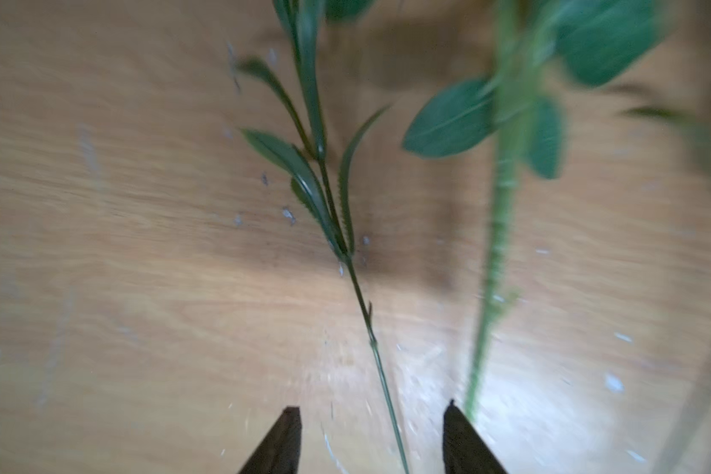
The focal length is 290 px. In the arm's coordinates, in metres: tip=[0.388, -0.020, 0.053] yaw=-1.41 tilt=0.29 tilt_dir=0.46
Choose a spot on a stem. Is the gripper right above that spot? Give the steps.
Stem: at (365, 312)
Where the gripper would land: (373, 349)
Offset right in the picture ≈ -0.003 m
Offset up in the picture ≈ 0.018 m
Picture right, in the arm's axes = (cos(yaw), sin(yaw)) = (cos(-1.41), sin(-1.41)) = (0.160, -0.987)
Picture up, in the arm's axes = (-sin(yaw), cos(yaw)) = (0.987, 0.160)
Move = offset right × picture right + offset up × picture up = -0.003 × (0.160, -0.987) + 0.018 × (0.987, 0.160) = (0.017, 0.006) m
New position = tip + move = (0.388, -0.020) + (0.017, 0.006) = (0.405, -0.014) m
Length of the move = √(0.017² + 0.006²) = 0.018 m
Lined up (within 0.02 m)? 0.018 < 0.02, so yes
